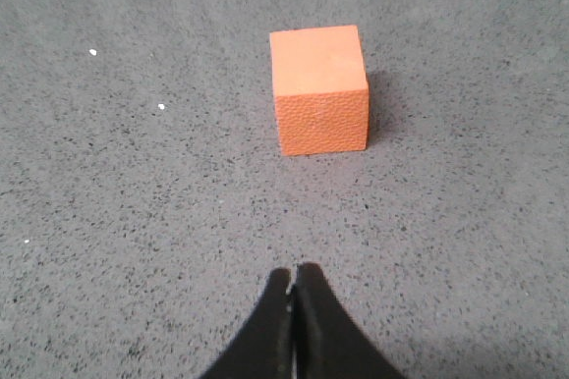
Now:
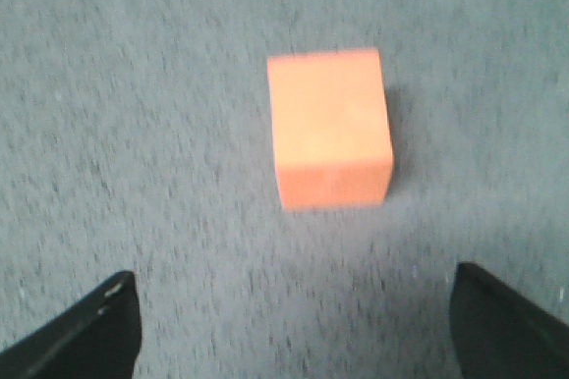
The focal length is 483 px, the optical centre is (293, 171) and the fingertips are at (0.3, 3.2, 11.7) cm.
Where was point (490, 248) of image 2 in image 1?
[458, 178]
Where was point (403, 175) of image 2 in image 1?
[382, 130]
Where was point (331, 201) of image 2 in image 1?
[322, 144]
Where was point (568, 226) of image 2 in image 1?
[524, 161]
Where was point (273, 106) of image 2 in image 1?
[273, 59]
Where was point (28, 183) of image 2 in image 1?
[68, 141]
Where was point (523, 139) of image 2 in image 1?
[482, 104]
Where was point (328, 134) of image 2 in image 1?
[316, 73]
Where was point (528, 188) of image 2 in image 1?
[488, 136]
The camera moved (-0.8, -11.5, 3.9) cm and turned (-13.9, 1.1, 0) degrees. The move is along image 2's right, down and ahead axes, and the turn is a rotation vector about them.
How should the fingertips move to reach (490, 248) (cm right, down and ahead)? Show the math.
Match in image 1: (458, 178)
Lens distortion: small
Without the rotation = (458, 178) rotated by (13.9, -1.1, 0) degrees = (452, 59)
Disparity in y = 59 − 248 = -189 px
Pixels from centre = 59 − 171 = -112 px
Depth = (focal length × move down − pixels from centre × move ahead) / disparity = (483 × (-11.5) − (-112) × 3.9) / (-189) = (-5554.5 − (-436.8)) / (-189) = -5117.7 / (-189) = 27.1 cm
Right of the camera = (x − centre x) × depth / focal length = (490 − 293) × 27.1 / 483 = 11.1 cm
Down from the camera = (y − centre y) × depth / focal length = (248 − 171) × 27.1 / 483 = 4.3 cm
From the fingertips = (right, down, depth) − fingertips = (11.1, 4.3, 27.1) − (0.3, 3.2, 11.7) = (10.8, 1.1, 15.4) cm
Between the fingers? no
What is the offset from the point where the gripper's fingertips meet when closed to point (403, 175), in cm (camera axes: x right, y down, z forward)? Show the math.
Match in image 1: (382, 130)
Lens distortion: small
Without the rotation = (382, 130) rotated by (13.9, -1.1, 0) degrees = (377, 7)
Disparity in y = 7 − 175 = -168 px
Pixels from centre = 7 − 171 = -164 px
Depth = (focal length × move down − pixels from centre × move ahead) / disparity = (483 × (-11.5) − (-164) × 3.9) / (-168) = (-5554.5 − (-639.6)) / (-168) = -4914.9 / (-168) = 29.3 cm
Right of the camera = (x − centre x) × depth / focal length = (403 − 293) × 29.3 / 483 = 6.7 cm
Down from the camera = (y − centre y) × depth / focal length = (175 − 171) × 29.3 / 483 = 0.2 cm
From the fingertips = (right, down, depth) − fingertips = (6.7, 0.2, 29.3) − (0.3, 3.2, 11.7) = (6.4, -3.0, 17.6) cm
Between the fingers? no
